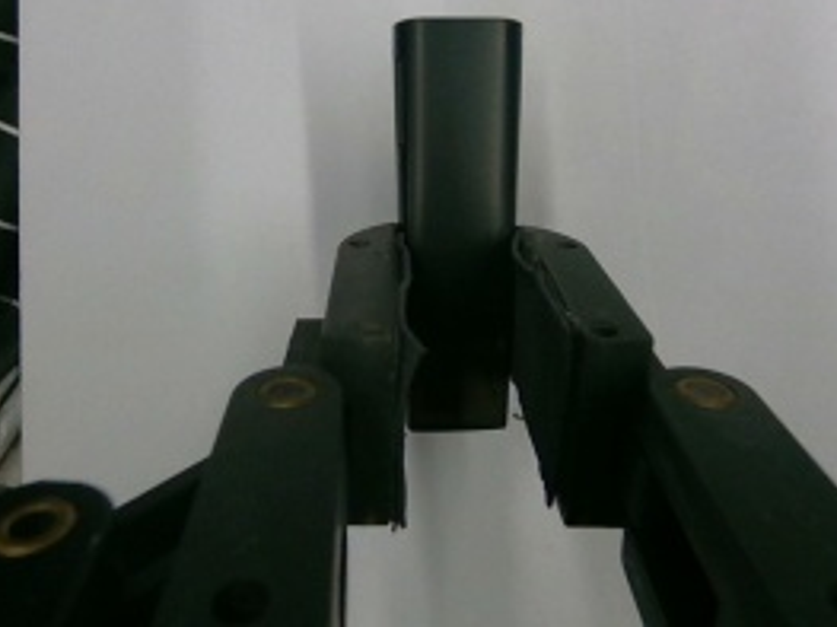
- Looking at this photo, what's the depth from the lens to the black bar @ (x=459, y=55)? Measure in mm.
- 87 mm
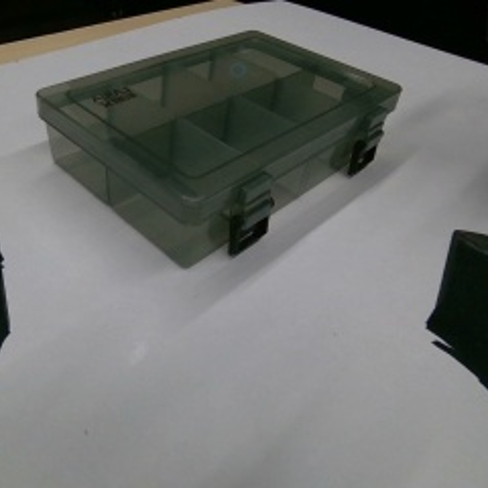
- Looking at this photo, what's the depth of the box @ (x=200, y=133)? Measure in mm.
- 237 mm
